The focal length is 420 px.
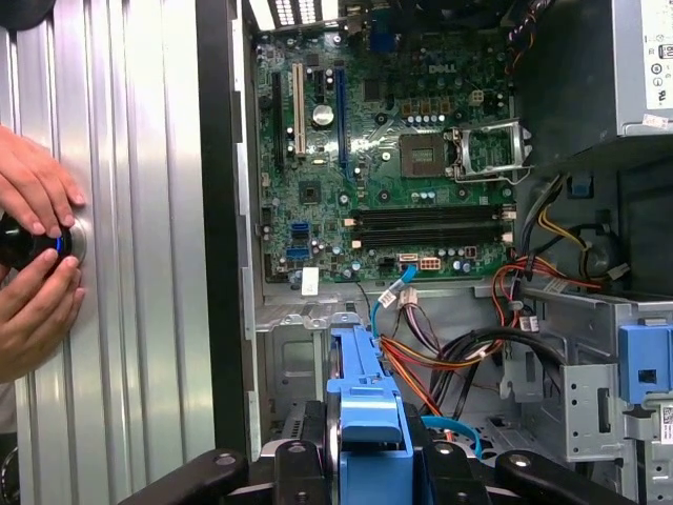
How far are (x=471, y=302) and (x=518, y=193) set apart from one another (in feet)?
0.386

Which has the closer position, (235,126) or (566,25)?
(235,126)

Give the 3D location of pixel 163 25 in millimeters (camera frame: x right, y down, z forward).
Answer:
(-177, -237, 420)

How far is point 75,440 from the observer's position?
432 millimetres

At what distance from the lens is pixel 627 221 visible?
39.4cm

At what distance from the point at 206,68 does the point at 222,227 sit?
9.5 cm

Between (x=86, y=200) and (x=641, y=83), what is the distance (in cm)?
48.2

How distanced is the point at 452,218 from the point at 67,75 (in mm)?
416

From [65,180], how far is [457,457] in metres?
0.449

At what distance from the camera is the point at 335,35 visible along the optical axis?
402 millimetres

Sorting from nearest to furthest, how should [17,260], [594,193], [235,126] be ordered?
[235,126] → [17,260] → [594,193]

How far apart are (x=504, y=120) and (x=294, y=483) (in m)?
0.380

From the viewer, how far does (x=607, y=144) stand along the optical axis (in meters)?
0.277

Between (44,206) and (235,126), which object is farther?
(44,206)

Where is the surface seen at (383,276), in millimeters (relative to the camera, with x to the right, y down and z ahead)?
(45, 17, 402)

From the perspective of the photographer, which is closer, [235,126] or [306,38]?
[235,126]

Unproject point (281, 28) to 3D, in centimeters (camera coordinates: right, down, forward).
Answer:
(-5.1, -21.4, 38.5)

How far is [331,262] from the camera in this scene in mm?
401

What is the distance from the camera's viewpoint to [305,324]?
0.263m

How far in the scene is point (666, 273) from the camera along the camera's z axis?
34.4cm

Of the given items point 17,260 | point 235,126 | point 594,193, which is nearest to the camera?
point 235,126

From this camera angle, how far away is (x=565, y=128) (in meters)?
0.318

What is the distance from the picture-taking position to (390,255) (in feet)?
1.312
